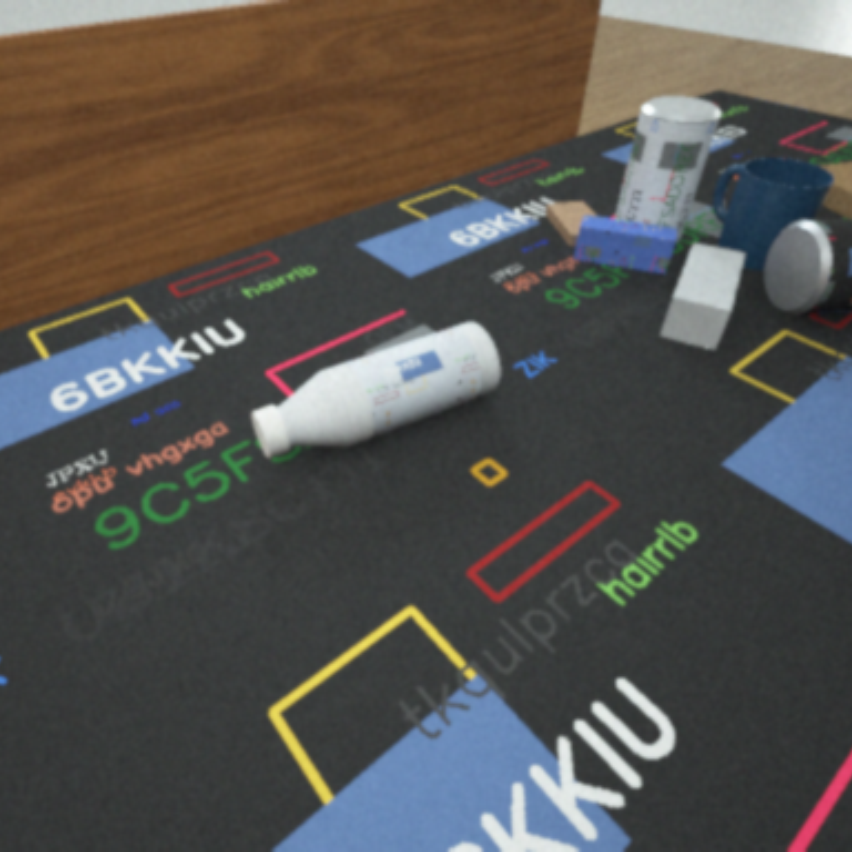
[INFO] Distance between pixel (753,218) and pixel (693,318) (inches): 6
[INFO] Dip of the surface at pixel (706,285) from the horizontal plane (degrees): 0
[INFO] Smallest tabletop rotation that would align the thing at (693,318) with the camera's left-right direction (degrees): 64
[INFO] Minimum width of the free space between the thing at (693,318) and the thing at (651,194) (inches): 2
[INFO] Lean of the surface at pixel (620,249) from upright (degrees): 0
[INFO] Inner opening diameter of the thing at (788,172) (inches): 3
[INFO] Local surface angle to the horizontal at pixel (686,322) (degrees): 90
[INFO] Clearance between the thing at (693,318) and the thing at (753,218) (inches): 2
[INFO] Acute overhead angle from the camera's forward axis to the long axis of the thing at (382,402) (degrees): 58
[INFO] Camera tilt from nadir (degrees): 47
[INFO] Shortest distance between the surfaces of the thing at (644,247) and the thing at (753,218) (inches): 2
